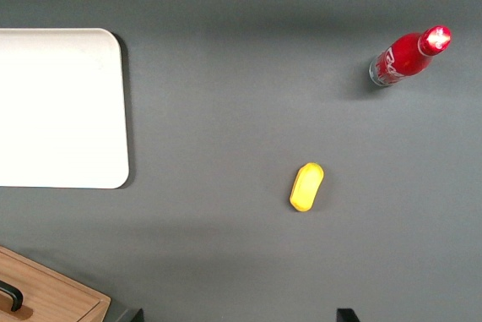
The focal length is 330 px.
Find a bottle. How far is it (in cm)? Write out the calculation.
Pixel: (409, 54)
Opposite edges: (401, 37), (419, 72)
Size in pixels = √((419 - 401)² + (72 - 37)²) = 39 px
Physical size ≈ 5.0 cm
Depth = focal length · physical size / size in pixels = 330 · 5.0 / 39 = 42.3 cm
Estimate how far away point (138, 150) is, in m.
0.574
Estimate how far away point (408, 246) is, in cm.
58.3
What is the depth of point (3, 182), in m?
0.598
